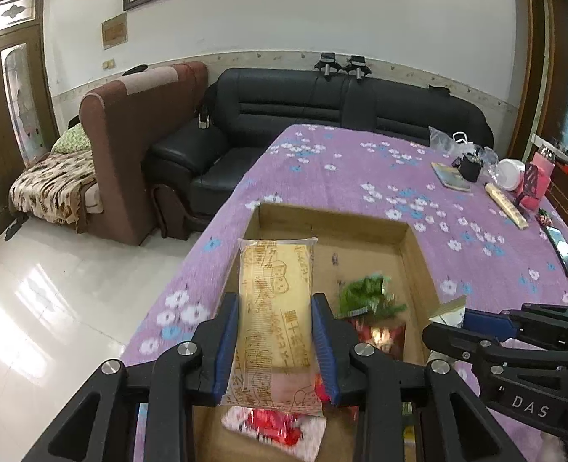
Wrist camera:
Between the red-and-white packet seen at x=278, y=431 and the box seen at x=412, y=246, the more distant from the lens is the box.
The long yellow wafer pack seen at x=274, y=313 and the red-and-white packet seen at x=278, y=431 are 10.6 centimeters apart.
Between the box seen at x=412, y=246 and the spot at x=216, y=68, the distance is 182.2 centimeters.
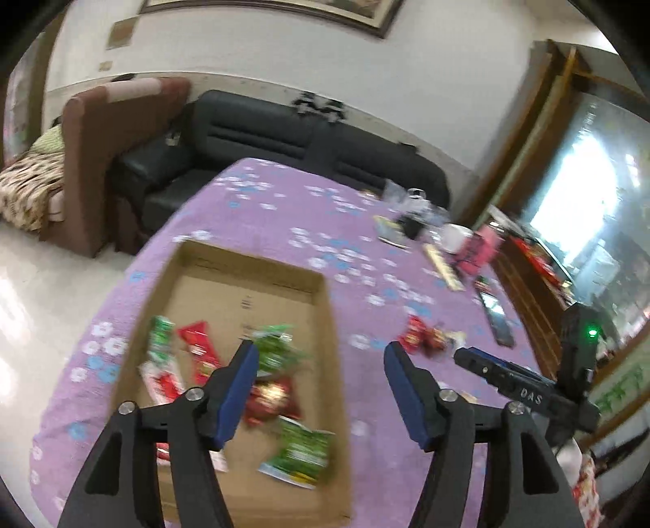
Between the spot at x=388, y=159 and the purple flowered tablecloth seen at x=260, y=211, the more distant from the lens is the spot at x=388, y=159.
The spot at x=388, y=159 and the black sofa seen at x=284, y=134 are 66.5 centimeters apart.
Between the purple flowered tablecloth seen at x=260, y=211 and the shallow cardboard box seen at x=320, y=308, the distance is 24.4 centimeters.
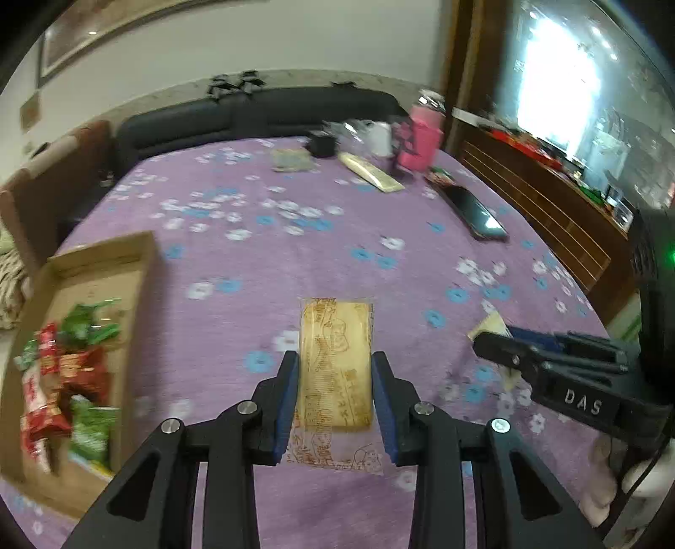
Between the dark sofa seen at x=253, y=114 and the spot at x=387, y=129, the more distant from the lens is the dark sofa seen at x=253, y=114.
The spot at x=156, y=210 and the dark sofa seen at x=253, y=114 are 113.5 centimeters apart.
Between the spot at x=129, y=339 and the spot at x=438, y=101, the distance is 61.2 centimeters.
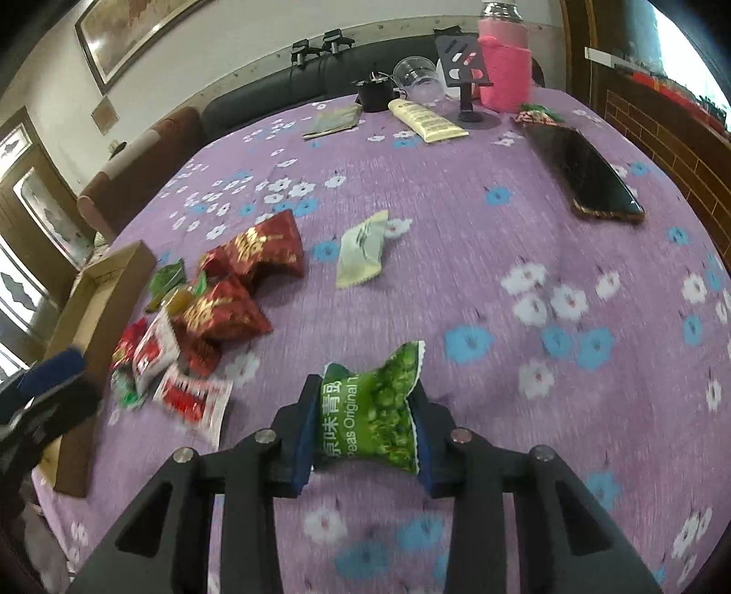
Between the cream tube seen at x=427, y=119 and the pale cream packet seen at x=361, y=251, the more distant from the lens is the cream tube.
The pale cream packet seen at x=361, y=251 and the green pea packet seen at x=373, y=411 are 10.1 centimeters apart.
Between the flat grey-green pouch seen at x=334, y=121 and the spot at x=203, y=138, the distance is 145.3 centimeters.
